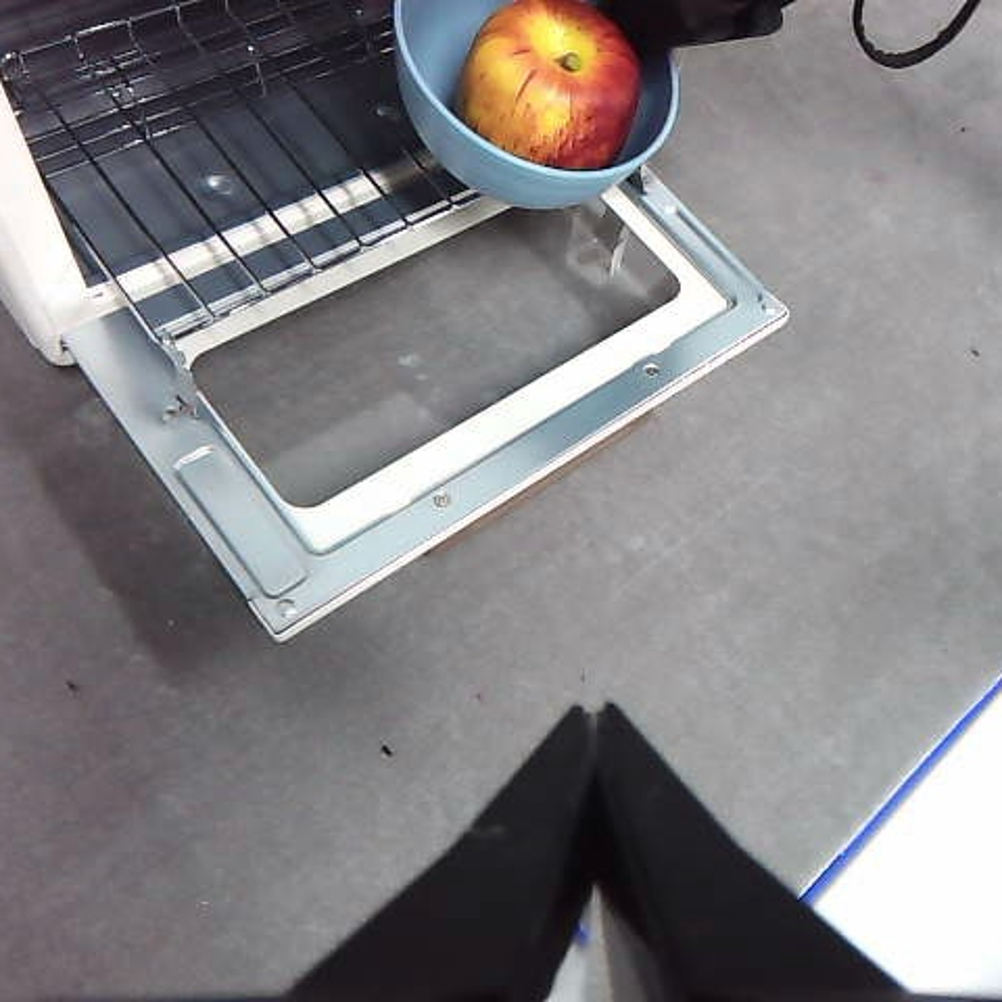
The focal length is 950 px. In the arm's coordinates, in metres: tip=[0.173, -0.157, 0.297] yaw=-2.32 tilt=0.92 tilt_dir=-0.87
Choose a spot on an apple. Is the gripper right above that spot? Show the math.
Apple: pixel (552, 80)
Spot straight below the gripper: (486, 965)
Gap right in the picture ≈ 0.002 m
Gap up in the picture ≈ 0.325 m
Picture right, in the arm's axes = (cos(yaw), sin(yaw)) = (cos(-2.32), sin(-2.32)) = (-0.681, -0.732)
Picture up, in the arm's axes = (-sin(yaw), cos(yaw)) = (0.732, -0.681)
Move = gap right × picture right + gap up × picture up = 0.002 × (-0.681, -0.732) + 0.325 × (0.732, -0.681) = (0.237, -0.223) m
New position = tip + move = (0.173, -0.157) + (0.237, -0.223) = (0.410, -0.380) m
Length of the move = √(0.237² + (-0.223)²) = 0.325 m
Lined up (within 0.02 m)? 0.325 ≥ 0.02, so no
